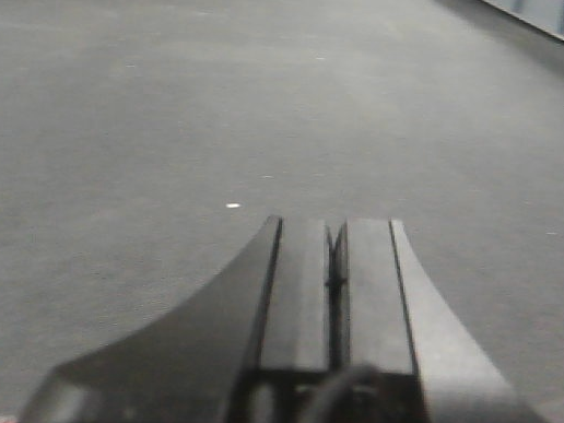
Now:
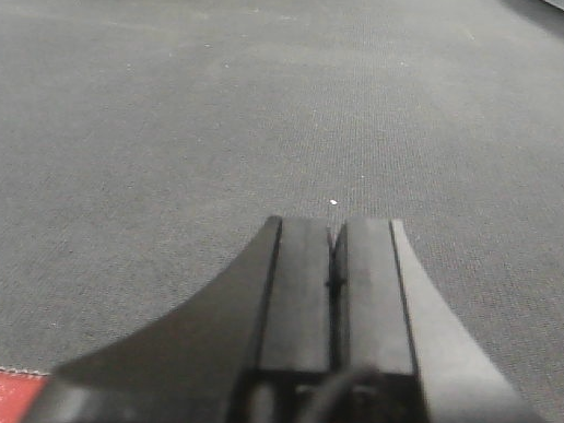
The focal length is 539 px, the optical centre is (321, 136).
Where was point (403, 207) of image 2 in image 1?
[306, 206]
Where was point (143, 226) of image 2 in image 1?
[16, 245]
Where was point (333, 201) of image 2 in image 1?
[233, 204]
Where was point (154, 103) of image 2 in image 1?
[46, 108]
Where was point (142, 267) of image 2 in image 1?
[9, 290]
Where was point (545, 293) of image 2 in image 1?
[442, 286]
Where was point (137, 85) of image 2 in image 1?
[29, 90]
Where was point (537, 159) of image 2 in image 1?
[446, 149]
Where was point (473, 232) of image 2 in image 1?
hidden
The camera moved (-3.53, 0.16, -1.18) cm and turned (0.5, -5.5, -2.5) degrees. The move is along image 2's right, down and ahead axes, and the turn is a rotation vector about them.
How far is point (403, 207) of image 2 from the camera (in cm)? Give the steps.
Match in image 1: (306, 206)
Lens distortion: small
Without the rotation = (306, 206) rotated by (-0.5, 5.5, 2.5) degrees = (355, 211)
Parallax in x = 355 - 403 = -48 px
Pixels from centre = 355 - 321 = 34 px
Depth = (focal length × move right - pixels from centre × move ahead) / parallax = (539 × (-3.53) - 34 × (-1.18)) / (-48) = (-1902.67 - (-40.12)) / (-48) = -1862.55 / (-48) = 38.8 cm
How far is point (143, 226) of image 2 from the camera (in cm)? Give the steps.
Match in image 1: (16, 245)
Lens distortion: small
Without the rotation = (16, 245) rotated by (-0.5, 5.5, 2.5) degrees = (76, 233)
Parallax in x = 76 - 143 = -67 px
Pixels from centre = 76 - 321 = -245 px
Depth = (focal length × move right - pixels from centre × move ahead) / parallax = (539 × (-3.53) - (-245) × (-1.18)) / (-67) = (-1902.67 - 289.1) / (-67) = -2191.77 / (-67) = 32.7 cm
